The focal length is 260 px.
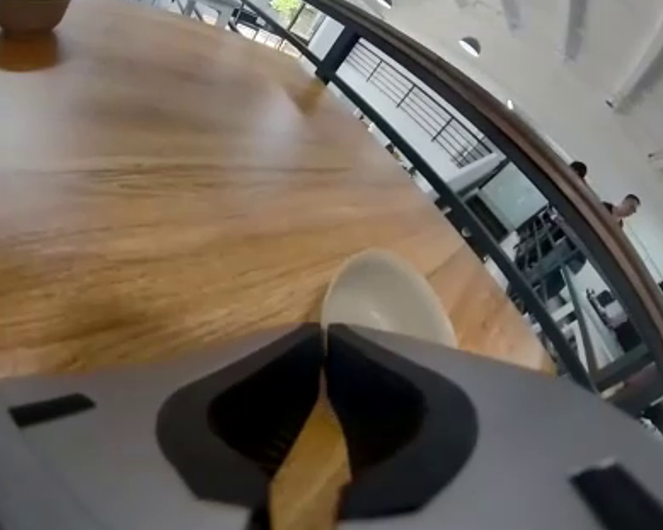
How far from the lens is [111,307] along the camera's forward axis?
0.11 m

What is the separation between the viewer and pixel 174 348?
123 mm

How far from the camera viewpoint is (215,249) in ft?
0.54

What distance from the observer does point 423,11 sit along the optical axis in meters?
4.13

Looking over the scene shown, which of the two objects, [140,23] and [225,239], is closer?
[225,239]

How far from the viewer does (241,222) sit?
0.624ft

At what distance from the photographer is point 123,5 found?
8.97 inches

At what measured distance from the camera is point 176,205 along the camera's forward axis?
16.1 centimetres

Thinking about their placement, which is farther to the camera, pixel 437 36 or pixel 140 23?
pixel 437 36

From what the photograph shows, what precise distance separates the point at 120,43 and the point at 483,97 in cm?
68.7

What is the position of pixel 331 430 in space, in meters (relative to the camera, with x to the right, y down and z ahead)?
(0.000, 0.101, 0.151)

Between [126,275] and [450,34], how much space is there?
7.33 meters

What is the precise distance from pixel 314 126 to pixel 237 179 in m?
0.22

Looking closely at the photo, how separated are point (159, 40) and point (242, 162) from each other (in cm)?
29.5

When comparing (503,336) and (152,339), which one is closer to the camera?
(152,339)

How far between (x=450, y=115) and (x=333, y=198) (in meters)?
6.87

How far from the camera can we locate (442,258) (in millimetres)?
359

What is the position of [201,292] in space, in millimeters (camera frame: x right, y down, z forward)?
(-77, 19, 147)

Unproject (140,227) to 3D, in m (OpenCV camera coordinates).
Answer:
(-0.120, -0.018, 0.138)

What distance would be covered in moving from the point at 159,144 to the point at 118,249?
107 mm

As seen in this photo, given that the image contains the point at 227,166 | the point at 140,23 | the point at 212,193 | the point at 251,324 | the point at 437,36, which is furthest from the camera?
the point at 437,36

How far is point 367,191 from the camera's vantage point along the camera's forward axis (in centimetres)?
34.0

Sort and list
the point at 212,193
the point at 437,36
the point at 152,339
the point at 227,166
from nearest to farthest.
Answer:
the point at 152,339, the point at 212,193, the point at 227,166, the point at 437,36
